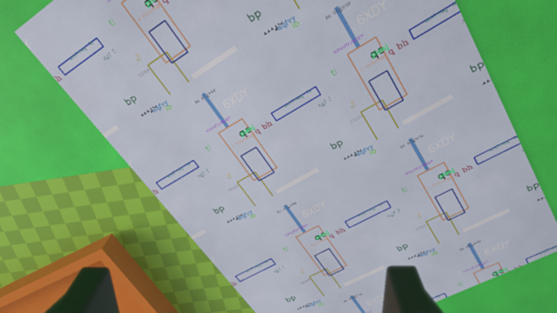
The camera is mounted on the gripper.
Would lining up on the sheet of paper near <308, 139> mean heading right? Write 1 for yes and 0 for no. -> 1
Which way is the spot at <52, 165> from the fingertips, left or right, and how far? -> Left: 14.1 centimeters.
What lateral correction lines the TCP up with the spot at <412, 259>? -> Right: 9.4 centimeters.
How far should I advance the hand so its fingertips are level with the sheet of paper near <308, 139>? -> 16.4 centimeters.
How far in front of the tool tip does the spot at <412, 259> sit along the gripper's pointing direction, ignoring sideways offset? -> 16.2 centimeters.
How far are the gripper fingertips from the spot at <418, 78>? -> 18.2 centimeters.
